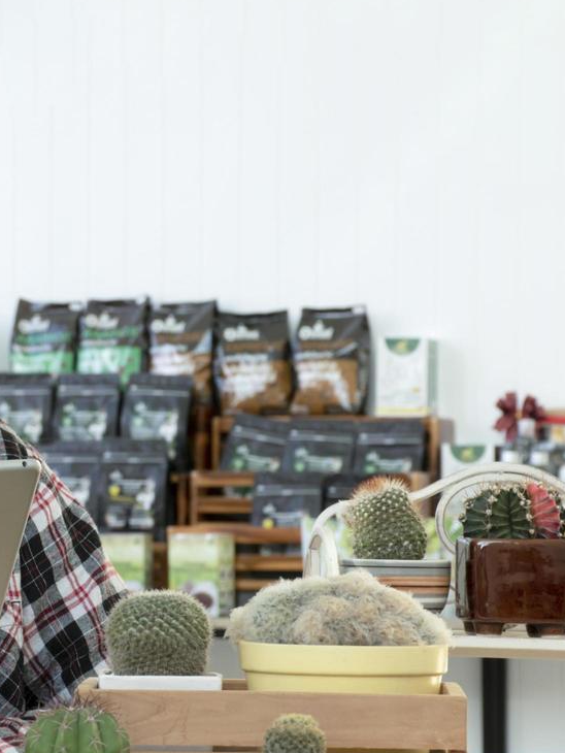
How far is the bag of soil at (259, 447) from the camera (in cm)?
676.4
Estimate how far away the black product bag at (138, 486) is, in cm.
678.3
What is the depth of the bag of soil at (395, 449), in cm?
655.0
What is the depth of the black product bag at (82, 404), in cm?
697.2
